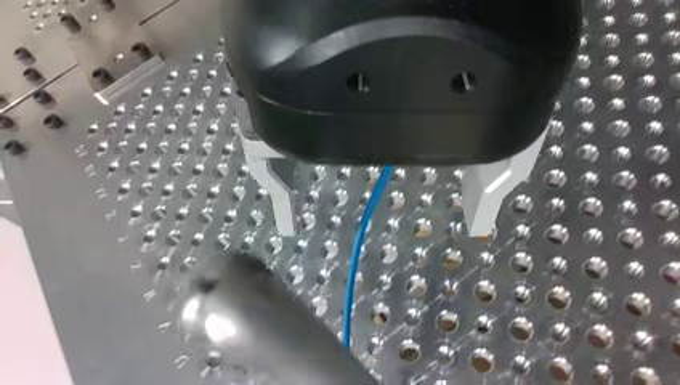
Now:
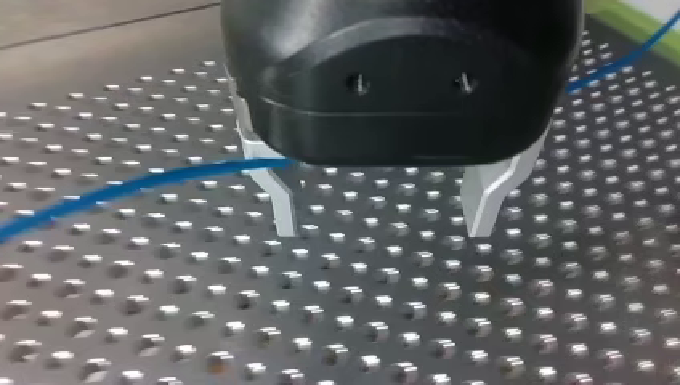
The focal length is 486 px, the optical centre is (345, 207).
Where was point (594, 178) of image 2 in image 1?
out of view
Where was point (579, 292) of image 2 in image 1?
out of view
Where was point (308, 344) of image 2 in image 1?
out of view
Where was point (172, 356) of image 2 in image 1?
out of view
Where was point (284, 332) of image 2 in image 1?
out of view
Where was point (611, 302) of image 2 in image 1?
out of view
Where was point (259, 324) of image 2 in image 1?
out of view
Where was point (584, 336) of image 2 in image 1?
out of view
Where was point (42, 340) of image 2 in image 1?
out of view
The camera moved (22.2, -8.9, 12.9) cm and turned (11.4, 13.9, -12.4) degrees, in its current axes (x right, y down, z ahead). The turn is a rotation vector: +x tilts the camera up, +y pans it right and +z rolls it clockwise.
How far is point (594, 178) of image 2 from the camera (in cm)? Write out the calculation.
In image 1: out of view, so can't triangulate
Depth ≈ 28.0 cm
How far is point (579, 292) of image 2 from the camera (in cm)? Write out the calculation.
In image 1: out of view, so can't triangulate
Depth ≈ 22.8 cm
